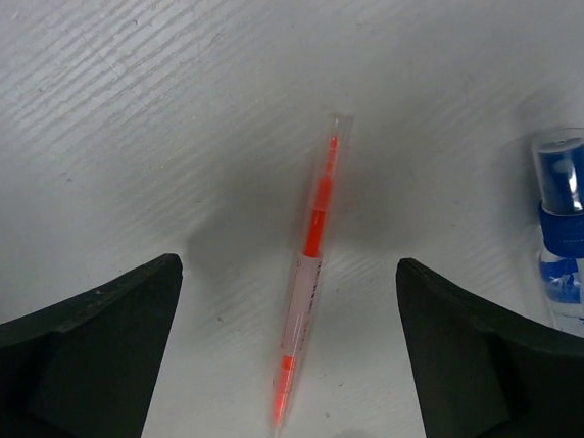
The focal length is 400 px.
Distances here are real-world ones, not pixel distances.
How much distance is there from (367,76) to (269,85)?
3.3cm

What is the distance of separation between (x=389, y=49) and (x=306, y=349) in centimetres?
12.5

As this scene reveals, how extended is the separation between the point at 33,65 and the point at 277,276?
111mm

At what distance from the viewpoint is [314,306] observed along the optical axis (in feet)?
0.55

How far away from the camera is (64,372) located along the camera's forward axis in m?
0.08

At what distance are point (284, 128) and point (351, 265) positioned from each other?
61 millimetres

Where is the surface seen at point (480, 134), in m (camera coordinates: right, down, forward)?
(0.067, -0.030, 0.139)

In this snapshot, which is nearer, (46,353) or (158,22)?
(46,353)

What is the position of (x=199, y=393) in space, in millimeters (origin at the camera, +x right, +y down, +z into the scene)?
(-43, 82, 186)

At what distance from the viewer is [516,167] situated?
5.66 inches

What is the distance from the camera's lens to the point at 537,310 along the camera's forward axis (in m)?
0.17

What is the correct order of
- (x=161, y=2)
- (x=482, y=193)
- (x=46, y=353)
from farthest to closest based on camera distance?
(x=482, y=193) → (x=161, y=2) → (x=46, y=353)

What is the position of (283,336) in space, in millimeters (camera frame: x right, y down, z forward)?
(-4, 51, 173)

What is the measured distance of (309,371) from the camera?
18.1 centimetres

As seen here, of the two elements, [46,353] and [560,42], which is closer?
[46,353]

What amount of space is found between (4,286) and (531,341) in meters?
0.18

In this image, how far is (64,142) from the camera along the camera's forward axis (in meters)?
0.14

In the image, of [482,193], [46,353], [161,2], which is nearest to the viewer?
[46,353]

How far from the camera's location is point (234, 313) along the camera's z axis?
168 mm

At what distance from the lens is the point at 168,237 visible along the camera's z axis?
0.505 feet

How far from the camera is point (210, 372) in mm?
181

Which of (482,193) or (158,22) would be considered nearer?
(158,22)

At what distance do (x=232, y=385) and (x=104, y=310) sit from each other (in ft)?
0.35
